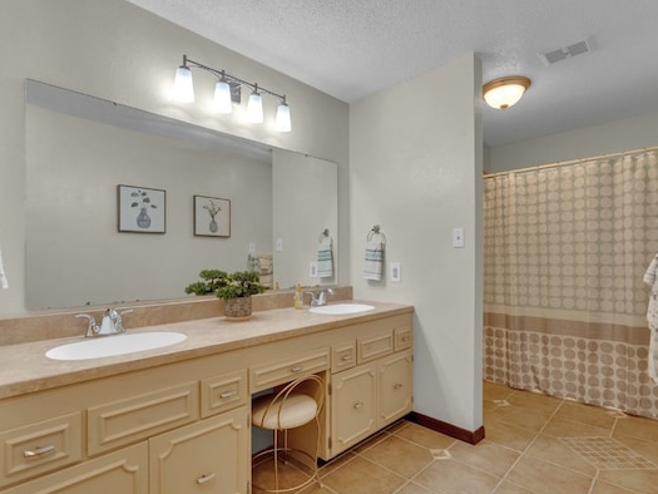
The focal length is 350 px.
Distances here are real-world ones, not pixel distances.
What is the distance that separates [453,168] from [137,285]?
1976 millimetres

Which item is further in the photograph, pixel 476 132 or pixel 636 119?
pixel 636 119

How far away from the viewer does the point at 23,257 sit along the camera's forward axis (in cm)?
145

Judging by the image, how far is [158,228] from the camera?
184 centimetres

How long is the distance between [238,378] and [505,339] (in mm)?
2594

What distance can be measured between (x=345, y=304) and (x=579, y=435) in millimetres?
1726

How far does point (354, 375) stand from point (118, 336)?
4.03 ft

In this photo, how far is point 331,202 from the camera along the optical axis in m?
2.75

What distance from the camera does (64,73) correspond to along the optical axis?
1.55 meters

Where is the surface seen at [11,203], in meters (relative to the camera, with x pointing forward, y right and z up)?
(1.43, -1.30, 0.18)

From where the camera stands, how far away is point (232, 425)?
1452 mm

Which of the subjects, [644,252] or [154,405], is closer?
[154,405]

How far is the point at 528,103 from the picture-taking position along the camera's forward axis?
9.66 ft

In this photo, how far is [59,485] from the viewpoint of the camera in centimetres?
104

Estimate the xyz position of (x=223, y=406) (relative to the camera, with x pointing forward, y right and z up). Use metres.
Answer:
(1.42, -0.43, -0.66)

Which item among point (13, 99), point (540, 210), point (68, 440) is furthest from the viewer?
point (540, 210)

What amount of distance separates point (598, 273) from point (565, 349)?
2.12 ft

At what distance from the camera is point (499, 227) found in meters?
3.21

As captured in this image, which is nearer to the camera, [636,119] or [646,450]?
[646,450]

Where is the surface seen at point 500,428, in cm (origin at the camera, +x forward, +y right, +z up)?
(238, 116, -123)

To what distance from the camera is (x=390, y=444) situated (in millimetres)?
2174

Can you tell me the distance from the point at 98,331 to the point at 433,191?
206 centimetres

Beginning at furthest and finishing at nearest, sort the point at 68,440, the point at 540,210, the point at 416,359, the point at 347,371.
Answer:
1. the point at 540,210
2. the point at 416,359
3. the point at 347,371
4. the point at 68,440
